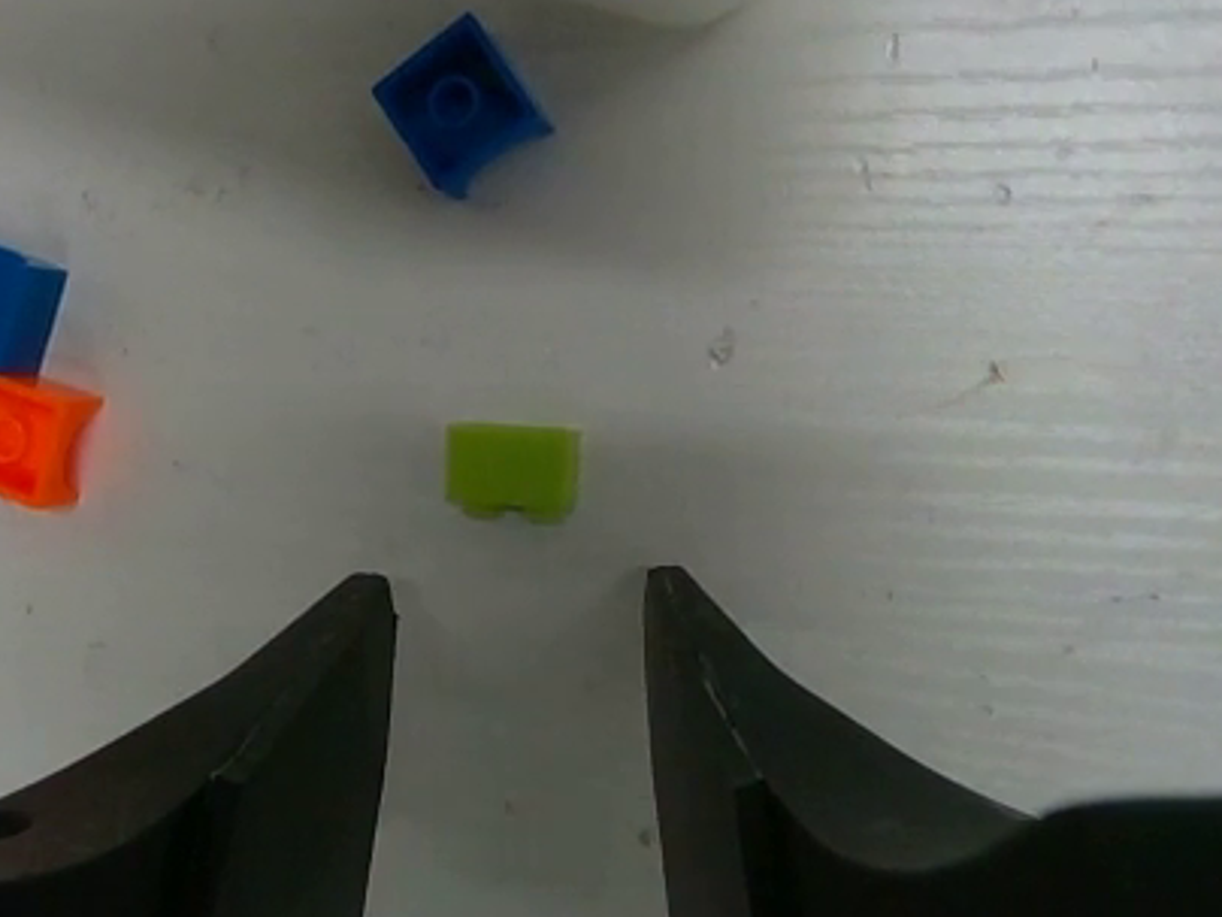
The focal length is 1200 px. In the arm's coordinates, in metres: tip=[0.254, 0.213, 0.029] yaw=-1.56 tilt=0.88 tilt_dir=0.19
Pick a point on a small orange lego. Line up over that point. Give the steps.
Small orange lego: pixel (19, 425)
Where the gripper would land: (534, 586)
Error right in the picture ≈ -0.069 m
Error up in the picture ≈ 0.022 m
Picture right, in the arm's axes = (cos(yaw), sin(yaw)) = (cos(-1.56), sin(-1.56)) = (0.011, -1.000)
Picture up, in the arm's axes = (-sin(yaw), cos(yaw)) = (1.000, 0.011)
Move = error right * picture right + error up * picture up = -0.069 * (0.011, -1.000) + 0.022 * (1.000, 0.011) = (0.021, 0.069) m
Target = tip + move = (0.254, 0.213) + (0.021, 0.069) = (0.275, 0.282) m
Distance to move = sqrt(0.021^2 + 0.069^2) = 0.072 m
Lined up before the move (within 0.02 m)? 0.072 >= 0.02, so no
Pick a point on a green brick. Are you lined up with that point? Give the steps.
Green brick: pixel (503, 470)
Where the gripper would land: (534, 586)
Error right in the picture ≈ -0.003 m
Error up in the picture ≈ 0.015 m
Picture right, in the arm's axes = (cos(yaw), sin(yaw)) = (cos(-1.56), sin(-1.56)) = (0.011, -1.000)
Picture up, in the arm's axes = (-sin(yaw), cos(yaw)) = (1.000, 0.011)
Move = error right * picture right + error up * picture up = -0.003 * (0.011, -1.000) + 0.015 * (1.000, 0.011) = (0.015, 0.003) m
Target = tip + move = (0.254, 0.213) + (0.015, 0.003) = (0.269, 0.216) m
Distance to move = sqrt(0.015^2 + 0.003^2) = 0.015 m
Lined up (within 0.02 m)? 0.015 < 0.02, so yes
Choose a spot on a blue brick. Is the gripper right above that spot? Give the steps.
Blue brick: pixel (455, 101)
Where the gripper would land: (534, 586)
Error right in the picture ≈ -0.006 m
Error up in the picture ≈ 0.061 m
Picture right, in the arm's axes = (cos(yaw), sin(yaw)) = (cos(-1.56), sin(-1.56)) = (0.011, -1.000)
Picture up, in the arm's axes = (-sin(yaw), cos(yaw)) = (1.000, 0.011)
Move = error right * picture right + error up * picture up = -0.006 * (0.011, -1.000) + 0.061 * (1.000, 0.011) = (0.061, 0.007) m
Target = tip + move = (0.254, 0.213) + (0.061, 0.007) = (0.315, 0.220) m
Distance to move = sqrt(0.061^2 + 0.007^2) = 0.061 m
Lined up (within 0.02 m)? 0.061 >= 0.02, so no
